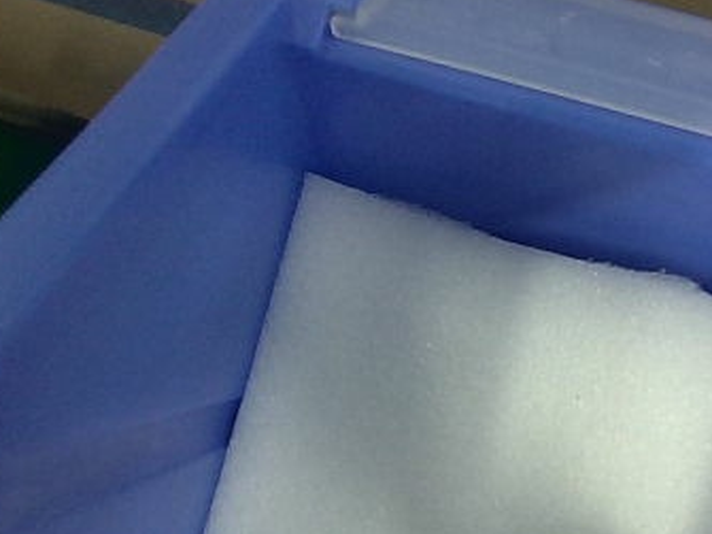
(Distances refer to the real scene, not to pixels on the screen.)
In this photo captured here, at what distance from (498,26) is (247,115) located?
4.9 cm

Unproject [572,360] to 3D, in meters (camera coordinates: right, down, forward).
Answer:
(0.046, 0.020, 0.207)

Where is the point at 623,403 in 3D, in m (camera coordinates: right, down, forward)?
(0.057, 0.029, 0.205)

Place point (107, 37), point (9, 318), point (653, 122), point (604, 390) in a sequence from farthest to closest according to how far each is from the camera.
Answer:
point (107, 37), point (604, 390), point (653, 122), point (9, 318)

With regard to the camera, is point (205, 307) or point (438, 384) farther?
point (438, 384)

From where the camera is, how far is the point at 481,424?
21.1 cm

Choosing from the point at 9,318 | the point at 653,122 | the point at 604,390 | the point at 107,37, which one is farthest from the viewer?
the point at 107,37

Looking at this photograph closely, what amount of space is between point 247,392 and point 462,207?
0.063m

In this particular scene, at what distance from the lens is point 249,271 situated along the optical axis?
0.204 metres

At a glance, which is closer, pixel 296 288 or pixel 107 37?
pixel 296 288

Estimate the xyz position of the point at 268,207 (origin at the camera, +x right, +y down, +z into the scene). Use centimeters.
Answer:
(-1.7, -1.2, 20.4)

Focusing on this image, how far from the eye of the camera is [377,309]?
0.709ft

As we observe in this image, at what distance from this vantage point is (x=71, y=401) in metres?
0.147

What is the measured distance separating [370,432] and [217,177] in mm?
71

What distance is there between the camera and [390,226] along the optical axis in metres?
0.216

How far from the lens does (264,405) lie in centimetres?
22.0

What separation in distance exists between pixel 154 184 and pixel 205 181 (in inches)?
0.70

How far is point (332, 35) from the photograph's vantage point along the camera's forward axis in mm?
183

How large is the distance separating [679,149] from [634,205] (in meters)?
0.021

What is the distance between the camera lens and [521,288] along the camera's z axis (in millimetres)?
210

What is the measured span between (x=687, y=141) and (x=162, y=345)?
98 mm

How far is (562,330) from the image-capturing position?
0.208m

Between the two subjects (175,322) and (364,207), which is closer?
(175,322)
